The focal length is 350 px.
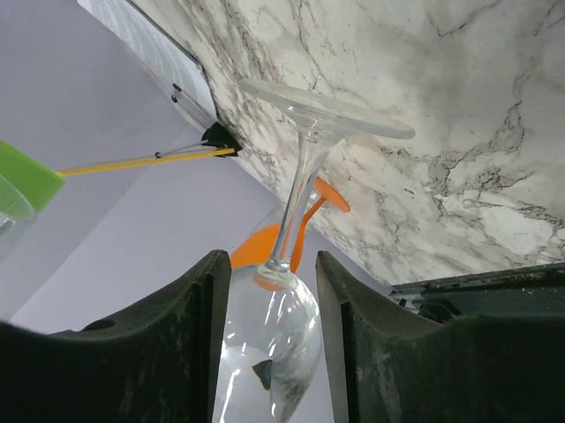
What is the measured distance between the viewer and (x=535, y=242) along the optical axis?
7.97 inches

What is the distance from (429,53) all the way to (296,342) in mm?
143

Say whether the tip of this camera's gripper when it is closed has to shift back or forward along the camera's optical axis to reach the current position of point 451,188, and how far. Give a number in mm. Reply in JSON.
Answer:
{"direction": "forward", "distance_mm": 72}

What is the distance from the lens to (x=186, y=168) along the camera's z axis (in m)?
1.01

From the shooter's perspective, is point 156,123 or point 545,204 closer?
point 545,204

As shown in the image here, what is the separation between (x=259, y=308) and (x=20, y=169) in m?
0.17

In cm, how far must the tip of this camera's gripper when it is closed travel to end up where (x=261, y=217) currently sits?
79.9

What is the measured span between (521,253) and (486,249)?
34 mm

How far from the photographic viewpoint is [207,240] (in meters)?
0.95

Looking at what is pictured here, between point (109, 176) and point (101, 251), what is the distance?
0.23 metres

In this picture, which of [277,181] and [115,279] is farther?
[115,279]

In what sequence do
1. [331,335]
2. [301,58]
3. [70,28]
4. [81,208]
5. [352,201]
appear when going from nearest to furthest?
[331,335]
[301,58]
[352,201]
[70,28]
[81,208]

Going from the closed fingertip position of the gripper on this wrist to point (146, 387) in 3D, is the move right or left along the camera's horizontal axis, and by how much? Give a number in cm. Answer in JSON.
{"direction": "left", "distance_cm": 1.9}

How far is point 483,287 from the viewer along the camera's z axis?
0.33 m

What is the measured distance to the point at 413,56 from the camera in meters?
0.15

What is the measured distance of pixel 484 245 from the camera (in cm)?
25.4

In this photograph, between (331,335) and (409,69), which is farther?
(409,69)

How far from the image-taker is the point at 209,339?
0.353 ft

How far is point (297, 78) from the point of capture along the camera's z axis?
10.03 inches

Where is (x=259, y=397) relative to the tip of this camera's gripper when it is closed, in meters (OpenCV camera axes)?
(-0.006, 0.068, 0.014)

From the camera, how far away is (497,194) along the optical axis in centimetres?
19.1

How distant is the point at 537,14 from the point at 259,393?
0.18 metres

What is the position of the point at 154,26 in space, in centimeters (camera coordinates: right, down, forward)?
(-15.4, -22.2, 40.5)

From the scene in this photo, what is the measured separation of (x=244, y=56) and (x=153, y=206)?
794 millimetres

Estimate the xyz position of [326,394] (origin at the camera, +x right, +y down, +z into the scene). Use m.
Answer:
(0.098, 0.430, 0.818)

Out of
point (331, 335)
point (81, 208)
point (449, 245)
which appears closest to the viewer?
point (331, 335)

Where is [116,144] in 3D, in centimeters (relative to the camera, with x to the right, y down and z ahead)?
(-42.6, -17.5, 87.0)
